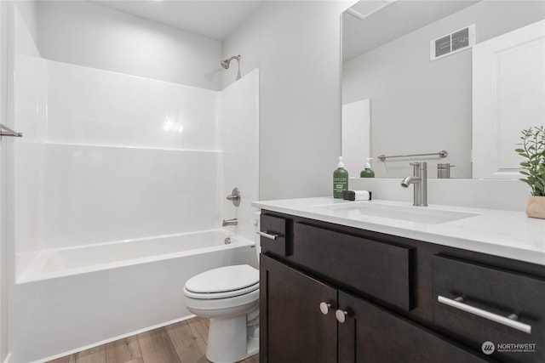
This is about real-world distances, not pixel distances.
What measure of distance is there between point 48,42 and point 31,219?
1396 millimetres

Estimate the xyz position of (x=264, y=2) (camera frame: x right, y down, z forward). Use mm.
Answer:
(-65, -1432, 2174)

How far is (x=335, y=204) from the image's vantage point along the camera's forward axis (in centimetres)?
117

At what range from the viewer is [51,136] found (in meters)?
2.13

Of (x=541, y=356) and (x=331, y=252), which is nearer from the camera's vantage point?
(x=541, y=356)

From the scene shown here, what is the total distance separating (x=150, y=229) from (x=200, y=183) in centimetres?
64

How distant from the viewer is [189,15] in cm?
242

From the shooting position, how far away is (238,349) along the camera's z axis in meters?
1.54

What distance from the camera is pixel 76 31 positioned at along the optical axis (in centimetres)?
222

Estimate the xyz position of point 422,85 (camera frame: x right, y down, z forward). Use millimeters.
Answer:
(662, -424, 1195)

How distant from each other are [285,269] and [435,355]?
0.55 m

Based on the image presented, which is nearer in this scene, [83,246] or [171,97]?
[83,246]

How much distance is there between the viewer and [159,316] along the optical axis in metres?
1.88

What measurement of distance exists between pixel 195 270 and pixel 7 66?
1614 millimetres

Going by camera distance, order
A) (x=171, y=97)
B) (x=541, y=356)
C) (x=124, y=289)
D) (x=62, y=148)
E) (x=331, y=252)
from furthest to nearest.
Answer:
(x=171, y=97) > (x=62, y=148) > (x=124, y=289) > (x=331, y=252) > (x=541, y=356)

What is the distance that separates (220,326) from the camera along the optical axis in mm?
1521

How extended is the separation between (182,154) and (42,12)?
1.48 meters

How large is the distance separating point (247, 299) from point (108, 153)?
69.2 inches

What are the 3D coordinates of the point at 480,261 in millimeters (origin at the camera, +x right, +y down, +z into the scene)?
(402, 154, 524)

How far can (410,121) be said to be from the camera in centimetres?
124

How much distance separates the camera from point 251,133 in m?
2.32

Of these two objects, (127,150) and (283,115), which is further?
(127,150)

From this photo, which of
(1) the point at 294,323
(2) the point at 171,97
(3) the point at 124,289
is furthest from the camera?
(2) the point at 171,97
